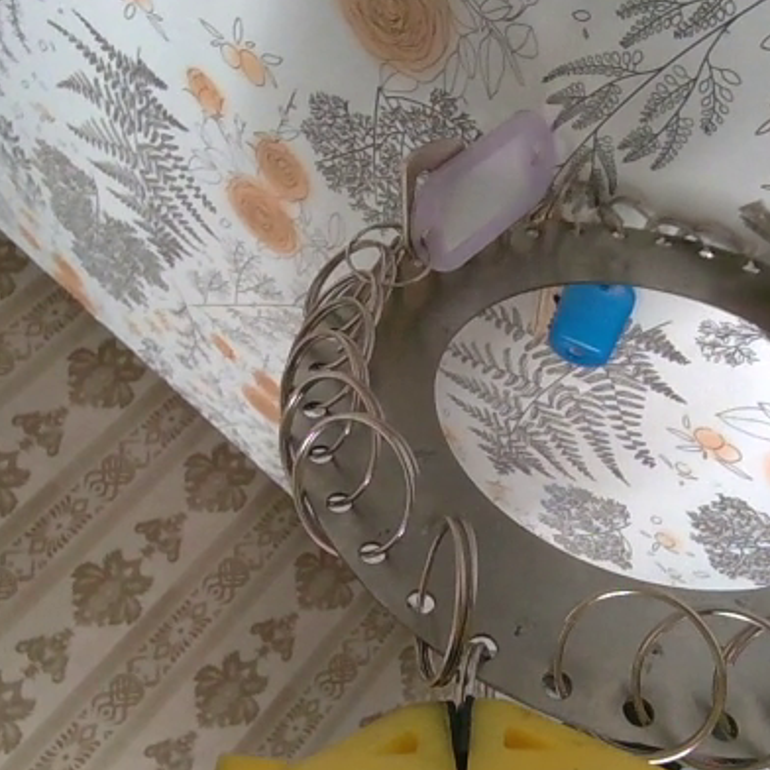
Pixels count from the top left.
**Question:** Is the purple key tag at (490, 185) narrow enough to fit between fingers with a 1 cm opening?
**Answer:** No.

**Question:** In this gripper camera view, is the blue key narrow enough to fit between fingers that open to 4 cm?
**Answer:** Yes.

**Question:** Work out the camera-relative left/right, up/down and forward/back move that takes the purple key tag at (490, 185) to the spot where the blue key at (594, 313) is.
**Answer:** Right: 3.2 cm, down: 2.4 cm, forward: 4.0 cm.

